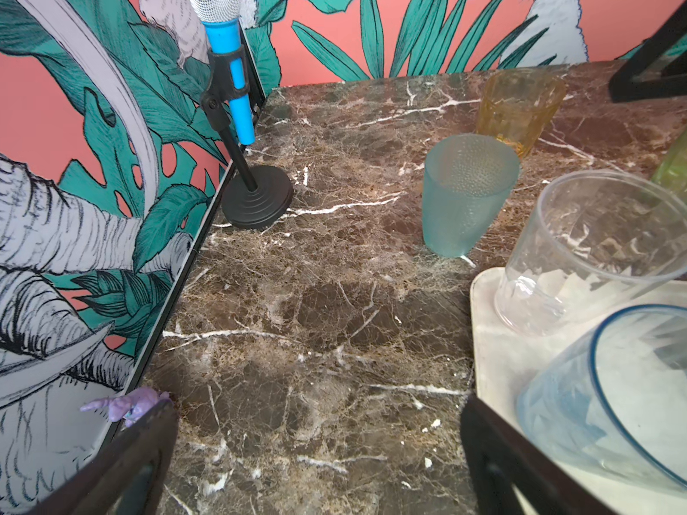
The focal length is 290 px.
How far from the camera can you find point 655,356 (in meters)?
0.198

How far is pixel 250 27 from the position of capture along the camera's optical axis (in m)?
0.527

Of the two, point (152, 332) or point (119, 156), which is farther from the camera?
point (152, 332)

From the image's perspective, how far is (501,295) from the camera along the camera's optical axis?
0.300 m

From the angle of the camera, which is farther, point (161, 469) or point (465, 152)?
point (465, 152)

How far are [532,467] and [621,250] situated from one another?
0.230 m

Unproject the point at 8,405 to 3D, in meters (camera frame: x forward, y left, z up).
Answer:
(0.245, 0.315, -0.131)

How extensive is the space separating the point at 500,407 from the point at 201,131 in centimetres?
54.7

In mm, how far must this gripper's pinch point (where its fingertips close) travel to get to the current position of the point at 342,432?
218

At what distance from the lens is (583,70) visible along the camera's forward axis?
501mm

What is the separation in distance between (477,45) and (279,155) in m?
0.388

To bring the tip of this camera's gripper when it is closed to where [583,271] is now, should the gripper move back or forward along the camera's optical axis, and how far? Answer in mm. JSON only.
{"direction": "forward", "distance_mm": 96}

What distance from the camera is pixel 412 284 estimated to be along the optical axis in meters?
0.350

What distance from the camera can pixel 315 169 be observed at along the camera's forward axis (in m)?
0.466

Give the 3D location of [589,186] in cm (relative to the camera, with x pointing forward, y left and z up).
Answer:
(22.7, -17.6, 4.8)

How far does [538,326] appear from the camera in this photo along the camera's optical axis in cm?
27.9

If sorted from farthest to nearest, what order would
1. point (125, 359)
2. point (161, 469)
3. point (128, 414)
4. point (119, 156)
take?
point (125, 359)
point (119, 156)
point (128, 414)
point (161, 469)

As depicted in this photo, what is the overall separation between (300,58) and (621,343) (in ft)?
2.017

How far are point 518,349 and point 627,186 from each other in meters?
0.156

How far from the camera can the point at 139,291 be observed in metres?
0.379

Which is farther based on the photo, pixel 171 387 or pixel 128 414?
pixel 171 387

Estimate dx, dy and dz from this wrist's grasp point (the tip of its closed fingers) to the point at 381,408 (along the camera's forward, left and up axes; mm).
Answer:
(196, -45, -88)

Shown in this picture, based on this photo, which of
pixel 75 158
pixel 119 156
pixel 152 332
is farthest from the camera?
pixel 152 332

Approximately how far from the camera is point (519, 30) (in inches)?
19.58

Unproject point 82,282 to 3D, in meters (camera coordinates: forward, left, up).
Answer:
(0.300, 0.295, -0.027)

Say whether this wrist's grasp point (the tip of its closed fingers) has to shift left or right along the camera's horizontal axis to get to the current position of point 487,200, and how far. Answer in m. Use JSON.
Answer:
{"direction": "right", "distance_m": 0.133}

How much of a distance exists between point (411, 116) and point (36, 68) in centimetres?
48.2
